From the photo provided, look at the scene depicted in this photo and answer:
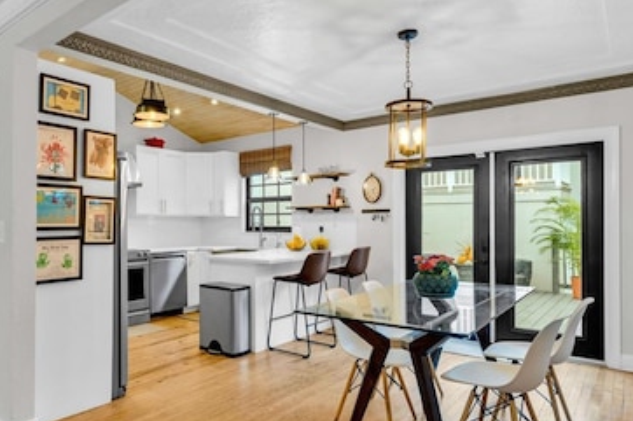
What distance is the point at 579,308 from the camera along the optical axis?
3.10m

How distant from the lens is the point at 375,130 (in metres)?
6.08

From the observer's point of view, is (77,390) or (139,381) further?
(139,381)

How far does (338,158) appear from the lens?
20.9ft

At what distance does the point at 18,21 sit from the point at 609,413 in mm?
4386

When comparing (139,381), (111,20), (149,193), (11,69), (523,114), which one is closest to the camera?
(11,69)

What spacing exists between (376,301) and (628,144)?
110 inches

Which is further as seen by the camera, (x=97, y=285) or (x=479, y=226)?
(x=479, y=226)

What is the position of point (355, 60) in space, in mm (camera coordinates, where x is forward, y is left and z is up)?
(4080, -283, 1189)

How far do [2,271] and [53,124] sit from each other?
37.6 inches

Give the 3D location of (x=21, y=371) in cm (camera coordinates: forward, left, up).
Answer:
(263, 166, -91)

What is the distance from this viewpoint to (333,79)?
458 centimetres

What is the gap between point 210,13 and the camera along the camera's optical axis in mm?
3078

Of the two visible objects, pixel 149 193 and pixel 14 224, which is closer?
pixel 14 224

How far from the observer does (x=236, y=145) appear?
24.8 ft

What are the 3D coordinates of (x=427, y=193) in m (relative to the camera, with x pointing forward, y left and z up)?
(5.75, -1.17, 0.19)

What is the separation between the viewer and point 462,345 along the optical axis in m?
4.12

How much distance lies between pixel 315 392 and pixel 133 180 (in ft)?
13.0

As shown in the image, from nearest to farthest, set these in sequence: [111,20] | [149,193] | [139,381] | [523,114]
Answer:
[111,20] < [139,381] < [523,114] < [149,193]

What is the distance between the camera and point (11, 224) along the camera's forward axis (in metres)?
2.60

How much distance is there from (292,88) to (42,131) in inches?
96.6

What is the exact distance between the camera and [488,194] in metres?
5.35

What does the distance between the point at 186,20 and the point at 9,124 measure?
50.1 inches
